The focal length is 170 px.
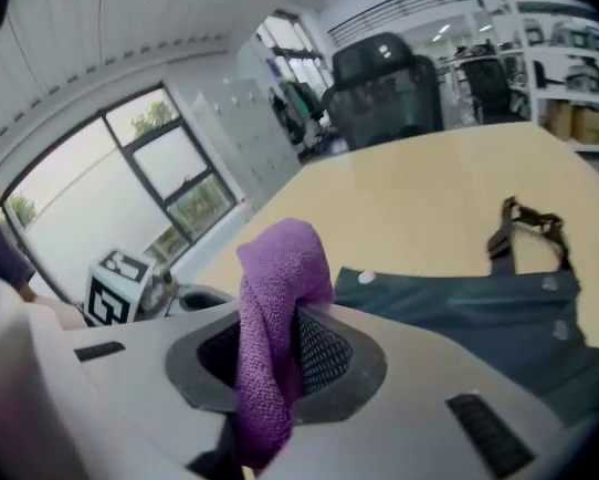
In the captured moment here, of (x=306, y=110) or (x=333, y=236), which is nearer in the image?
(x=333, y=236)

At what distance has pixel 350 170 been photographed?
0.543m

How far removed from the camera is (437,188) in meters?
0.288

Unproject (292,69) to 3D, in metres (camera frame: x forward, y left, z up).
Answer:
(2.721, 0.060, 3.919)

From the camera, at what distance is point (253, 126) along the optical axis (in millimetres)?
1830

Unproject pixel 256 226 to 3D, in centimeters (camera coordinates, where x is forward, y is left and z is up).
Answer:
(57.2, 14.9, 4.7)

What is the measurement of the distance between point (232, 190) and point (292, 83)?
2205 mm

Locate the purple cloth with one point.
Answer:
[276,272]

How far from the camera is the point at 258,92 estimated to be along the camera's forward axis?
70.15 inches

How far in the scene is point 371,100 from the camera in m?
0.546

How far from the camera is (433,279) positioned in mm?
175

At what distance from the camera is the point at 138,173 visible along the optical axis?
4.704ft

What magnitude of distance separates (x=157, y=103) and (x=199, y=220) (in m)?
1.861

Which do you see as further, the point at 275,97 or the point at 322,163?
the point at 275,97

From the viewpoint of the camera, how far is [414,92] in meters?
0.454

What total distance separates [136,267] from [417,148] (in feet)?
2.367

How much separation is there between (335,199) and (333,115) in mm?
500

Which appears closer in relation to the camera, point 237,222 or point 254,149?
point 254,149
